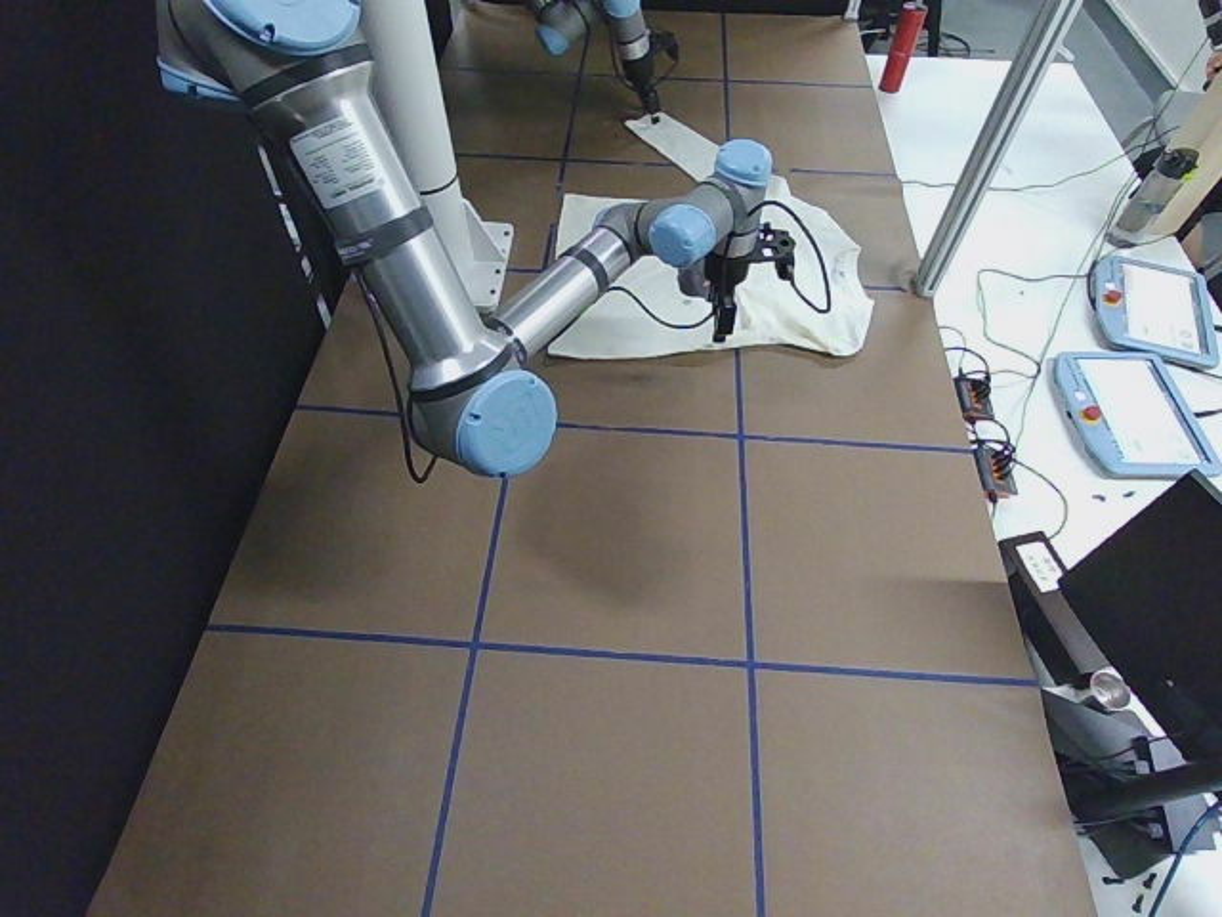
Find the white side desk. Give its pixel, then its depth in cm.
(1011, 281), 162.1 cm
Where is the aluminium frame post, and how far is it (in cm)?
(1039, 46), 103.3 cm
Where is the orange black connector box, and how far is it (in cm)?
(972, 392), 138.3 cm
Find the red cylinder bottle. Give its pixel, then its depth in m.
(907, 29), 1.948 m
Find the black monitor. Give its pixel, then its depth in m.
(1152, 593), 0.863 m
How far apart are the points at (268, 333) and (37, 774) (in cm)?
74.0
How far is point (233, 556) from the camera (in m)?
1.114
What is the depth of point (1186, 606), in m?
0.825
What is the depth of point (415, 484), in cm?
117.9
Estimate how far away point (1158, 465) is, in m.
1.289
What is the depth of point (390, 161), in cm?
62.7
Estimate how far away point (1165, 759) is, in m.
0.973
